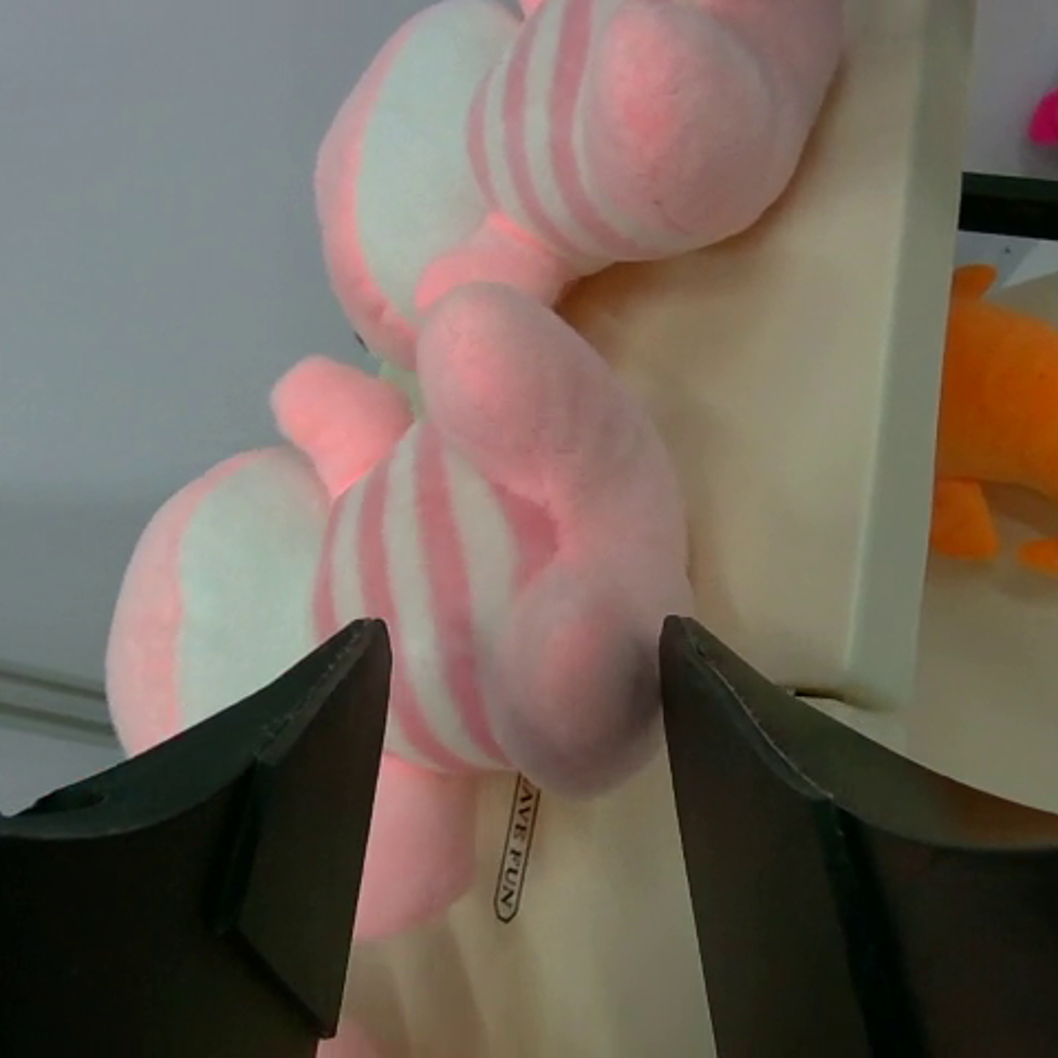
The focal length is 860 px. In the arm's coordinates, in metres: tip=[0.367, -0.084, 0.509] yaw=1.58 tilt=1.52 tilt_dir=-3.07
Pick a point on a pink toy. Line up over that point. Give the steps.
Pink toy: pixel (508, 527)
Spot straight below the gripper: (563, 657)
Error right in the picture ≈ -0.008 m
Error up in the picture ≈ 0.029 m
Picture right, in the arm's axes = (cos(yaw), sin(yaw)) = (cos(1.58), sin(1.58)) = (-0.009, 1.000)
Picture up, in the arm's axes = (-sin(yaw), cos(yaw)) = (-1.000, -0.009)
Move = error right · picture right + error up · picture up = -0.008 · (-0.009, 1.000) + 0.029 · (-1.000, -0.009) = (-0.029, -0.008) m
Goal = tip + move = (0.367, -0.084) + (-0.029, -0.008) = (0.338, -0.092) m
Length of the move = √((-0.029)² + (-0.008)²) = 0.030 m
Lined up before the move (within 0.02 m)? 0.030 ≥ 0.02, so no
